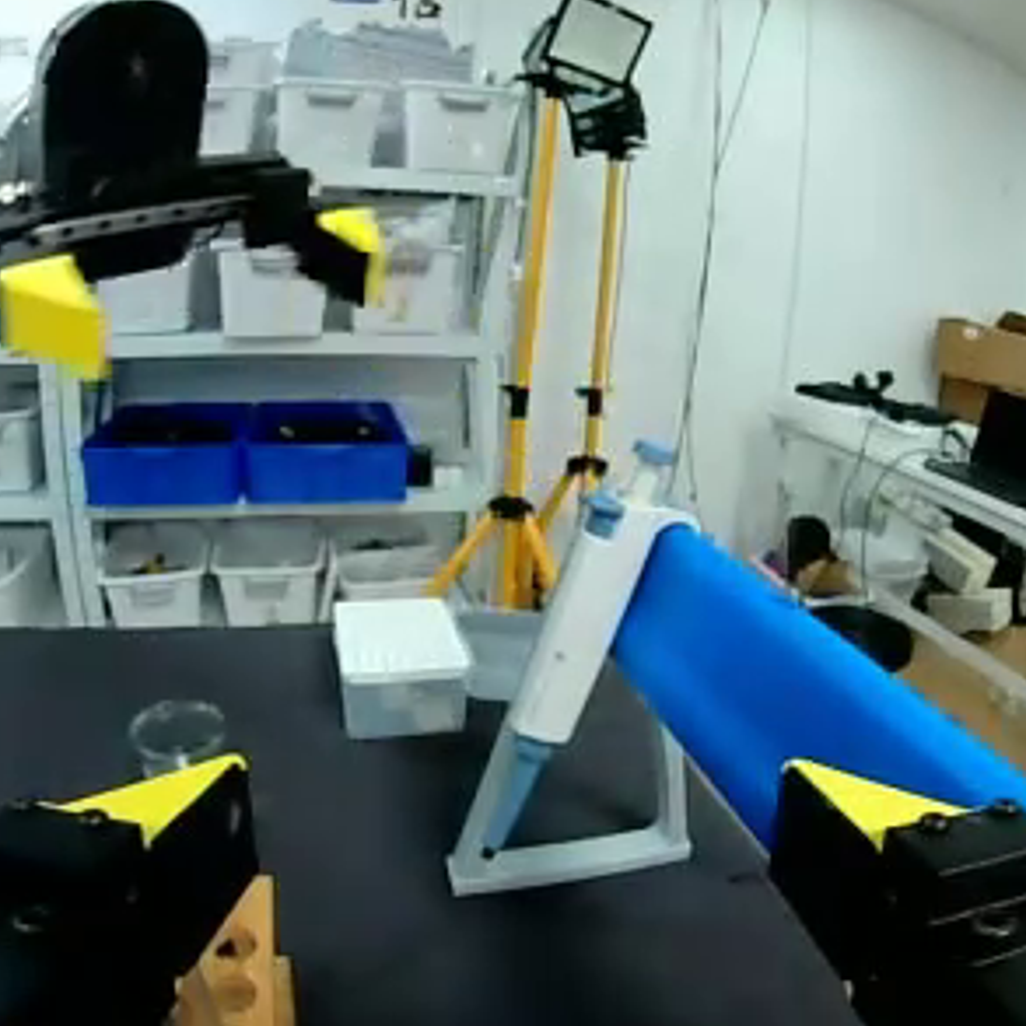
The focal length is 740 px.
width of the white tip box seen at (407, 663) in scene = 10.4 cm
the white tip box seen at (407, 663) depth from viewpoint = 58.3 cm
